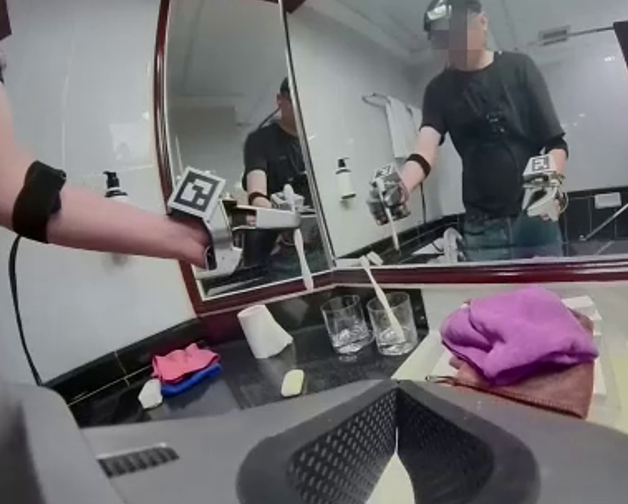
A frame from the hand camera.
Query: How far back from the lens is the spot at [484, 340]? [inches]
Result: 9 in
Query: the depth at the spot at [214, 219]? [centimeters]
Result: 36 cm
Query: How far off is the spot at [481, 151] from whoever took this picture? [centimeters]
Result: 75 cm
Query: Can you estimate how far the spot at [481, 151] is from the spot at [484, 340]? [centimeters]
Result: 83 cm
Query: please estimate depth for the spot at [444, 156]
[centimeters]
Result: 154 cm
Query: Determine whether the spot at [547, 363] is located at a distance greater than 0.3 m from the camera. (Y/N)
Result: N
